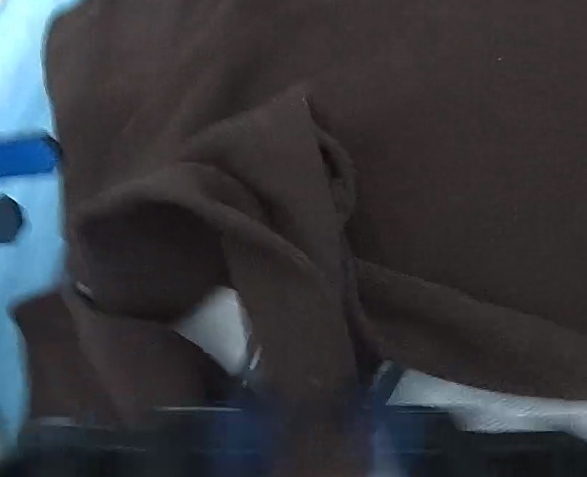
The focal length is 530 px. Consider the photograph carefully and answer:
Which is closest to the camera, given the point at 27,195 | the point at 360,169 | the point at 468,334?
the point at 468,334

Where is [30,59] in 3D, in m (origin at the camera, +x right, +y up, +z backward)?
(-0.232, 0.159, -0.419)

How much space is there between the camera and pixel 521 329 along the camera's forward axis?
5.40 inches

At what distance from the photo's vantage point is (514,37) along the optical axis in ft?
0.510

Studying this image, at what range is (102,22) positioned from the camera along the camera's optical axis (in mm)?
302

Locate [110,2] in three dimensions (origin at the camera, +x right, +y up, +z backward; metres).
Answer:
(-0.116, 0.150, -0.306)

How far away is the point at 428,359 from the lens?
14.3cm

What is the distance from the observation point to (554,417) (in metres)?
0.136

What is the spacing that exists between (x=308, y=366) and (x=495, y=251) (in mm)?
62

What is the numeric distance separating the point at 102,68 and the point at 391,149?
0.188 meters

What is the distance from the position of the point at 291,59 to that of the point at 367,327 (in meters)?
0.114

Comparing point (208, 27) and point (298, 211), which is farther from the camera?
point (208, 27)

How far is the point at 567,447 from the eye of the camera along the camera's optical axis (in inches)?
2.94

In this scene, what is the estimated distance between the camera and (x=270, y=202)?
0.485ft

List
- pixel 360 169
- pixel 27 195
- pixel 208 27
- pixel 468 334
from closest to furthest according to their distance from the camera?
pixel 468 334, pixel 360 169, pixel 208 27, pixel 27 195

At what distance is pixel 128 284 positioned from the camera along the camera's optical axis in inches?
7.27

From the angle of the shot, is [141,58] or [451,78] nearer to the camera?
[451,78]

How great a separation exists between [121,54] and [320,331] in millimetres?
215

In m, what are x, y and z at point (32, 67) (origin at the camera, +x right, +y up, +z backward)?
(-0.224, 0.147, -0.410)

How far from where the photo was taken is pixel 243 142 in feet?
0.500

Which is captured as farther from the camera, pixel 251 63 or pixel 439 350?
pixel 251 63

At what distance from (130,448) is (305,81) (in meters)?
0.155

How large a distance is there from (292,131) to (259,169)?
1.4 centimetres
